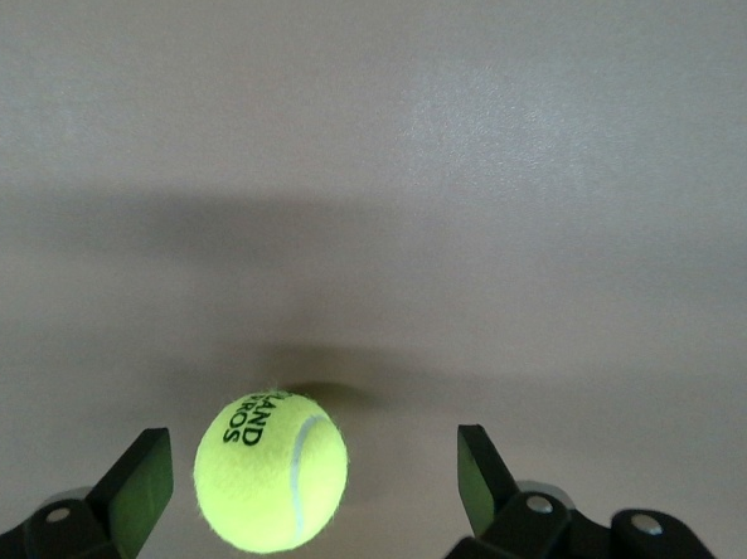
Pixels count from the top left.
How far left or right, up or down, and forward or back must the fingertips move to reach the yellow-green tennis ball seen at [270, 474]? left 1.9cm, then down 2.8cm, then forward 2.4cm
